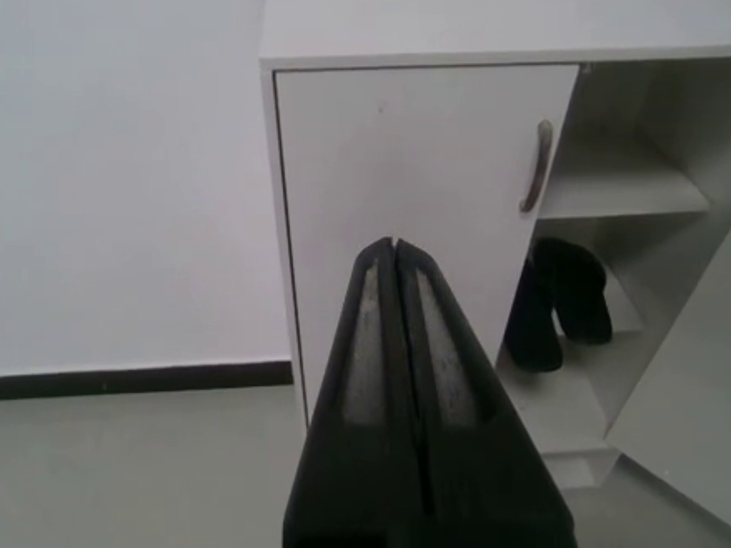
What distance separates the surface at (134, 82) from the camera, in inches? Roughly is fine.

Roughly 25 inches.

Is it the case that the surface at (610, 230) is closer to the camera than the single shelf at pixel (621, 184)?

No.

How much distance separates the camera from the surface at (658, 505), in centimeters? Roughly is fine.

Roughly 91 centimeters.

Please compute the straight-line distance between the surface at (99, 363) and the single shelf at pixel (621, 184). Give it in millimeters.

Roughly 872 millimeters.

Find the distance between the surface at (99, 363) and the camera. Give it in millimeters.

Roughly 954 millimeters.

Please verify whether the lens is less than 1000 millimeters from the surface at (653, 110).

Yes.

